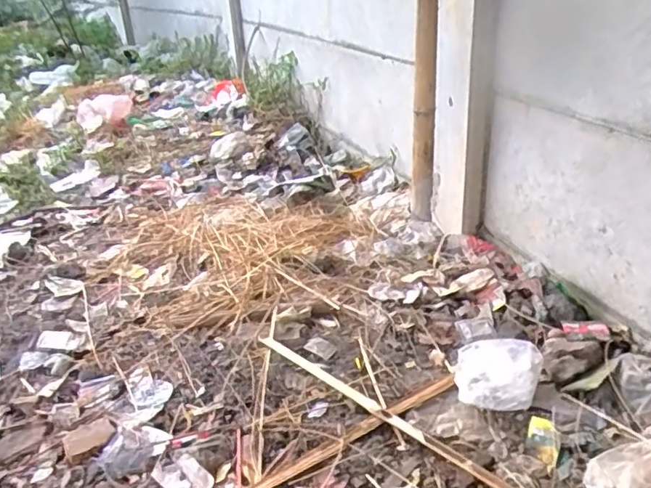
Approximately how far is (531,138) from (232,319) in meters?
0.824

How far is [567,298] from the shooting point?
1355 mm

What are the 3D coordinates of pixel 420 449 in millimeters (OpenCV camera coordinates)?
(169, 367, 1041)

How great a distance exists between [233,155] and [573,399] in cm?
152.1

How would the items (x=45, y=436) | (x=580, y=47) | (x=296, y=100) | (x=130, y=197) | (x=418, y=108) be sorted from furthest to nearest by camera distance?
(x=296, y=100) > (x=130, y=197) > (x=418, y=108) > (x=580, y=47) > (x=45, y=436)

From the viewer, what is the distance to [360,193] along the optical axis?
2.077 meters

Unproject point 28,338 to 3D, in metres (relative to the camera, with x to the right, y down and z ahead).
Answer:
(-0.723, 0.229, 1.364)

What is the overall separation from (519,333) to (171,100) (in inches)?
81.61

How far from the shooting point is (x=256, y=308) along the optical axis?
1.387m

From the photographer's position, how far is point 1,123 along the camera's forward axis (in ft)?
8.041

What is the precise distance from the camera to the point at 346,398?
1.155 meters

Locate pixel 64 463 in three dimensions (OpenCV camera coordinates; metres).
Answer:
(-0.494, 0.416, 1.061)

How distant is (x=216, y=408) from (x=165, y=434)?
115 mm

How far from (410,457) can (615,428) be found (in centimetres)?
38.2

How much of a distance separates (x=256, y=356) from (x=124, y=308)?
0.414 m

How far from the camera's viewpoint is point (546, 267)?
4.786 ft

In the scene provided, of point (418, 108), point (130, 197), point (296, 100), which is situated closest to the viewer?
point (418, 108)

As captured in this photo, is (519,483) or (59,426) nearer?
(519,483)

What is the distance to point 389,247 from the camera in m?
1.672

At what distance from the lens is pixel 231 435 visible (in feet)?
3.597

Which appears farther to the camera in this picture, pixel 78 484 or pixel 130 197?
pixel 130 197

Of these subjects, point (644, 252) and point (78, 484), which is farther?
point (644, 252)

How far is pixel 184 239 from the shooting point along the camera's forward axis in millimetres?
1726
